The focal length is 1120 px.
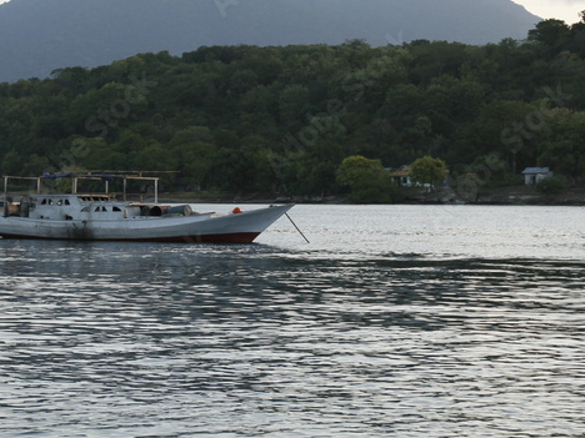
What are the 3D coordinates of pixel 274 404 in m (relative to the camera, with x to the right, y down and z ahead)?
(-0.40, 3.87, 23.72)

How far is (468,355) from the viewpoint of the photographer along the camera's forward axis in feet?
103

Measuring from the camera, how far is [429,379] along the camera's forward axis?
27.3 m

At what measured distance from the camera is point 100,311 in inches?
1622

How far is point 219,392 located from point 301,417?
304cm

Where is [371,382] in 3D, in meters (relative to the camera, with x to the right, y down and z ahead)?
(1.83, 3.81, 26.78)

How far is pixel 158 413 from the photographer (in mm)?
22456

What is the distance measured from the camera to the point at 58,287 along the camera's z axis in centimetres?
5174

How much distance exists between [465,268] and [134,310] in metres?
30.0

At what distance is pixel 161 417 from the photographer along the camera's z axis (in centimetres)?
2209

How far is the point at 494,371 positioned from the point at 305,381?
5139 mm

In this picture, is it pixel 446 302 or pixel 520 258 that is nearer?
pixel 446 302

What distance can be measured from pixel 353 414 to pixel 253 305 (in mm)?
21792

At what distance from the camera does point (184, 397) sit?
24.2 m

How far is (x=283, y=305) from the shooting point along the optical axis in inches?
1763

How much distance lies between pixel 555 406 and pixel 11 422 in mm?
11164

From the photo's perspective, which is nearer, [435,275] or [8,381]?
[8,381]

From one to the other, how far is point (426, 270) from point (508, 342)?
104ft

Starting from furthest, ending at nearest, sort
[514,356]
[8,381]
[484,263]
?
[484,263], [514,356], [8,381]

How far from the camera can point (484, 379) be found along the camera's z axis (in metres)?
27.4

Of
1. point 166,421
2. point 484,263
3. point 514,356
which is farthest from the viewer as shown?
point 484,263

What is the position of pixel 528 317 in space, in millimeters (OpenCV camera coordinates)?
(8367, 3492, 41244)
